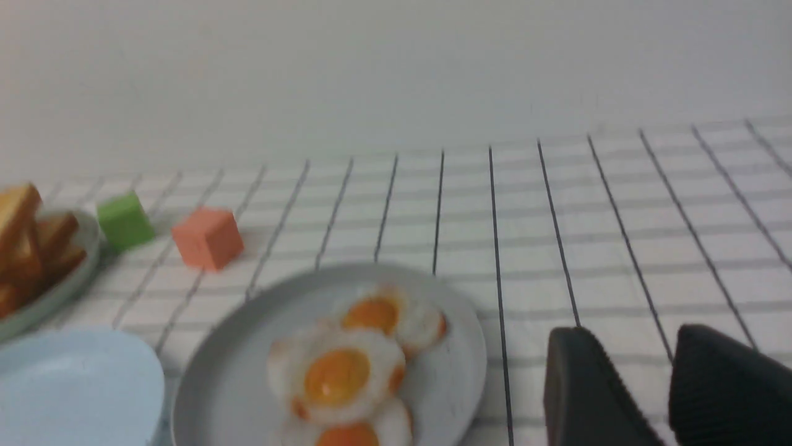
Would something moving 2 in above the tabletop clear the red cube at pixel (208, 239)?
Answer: yep
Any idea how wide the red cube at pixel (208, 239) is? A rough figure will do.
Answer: My estimate is 2 in.
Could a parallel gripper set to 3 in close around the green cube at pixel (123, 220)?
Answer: yep
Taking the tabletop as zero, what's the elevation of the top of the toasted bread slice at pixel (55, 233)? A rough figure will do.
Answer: Its top is 2 in up.
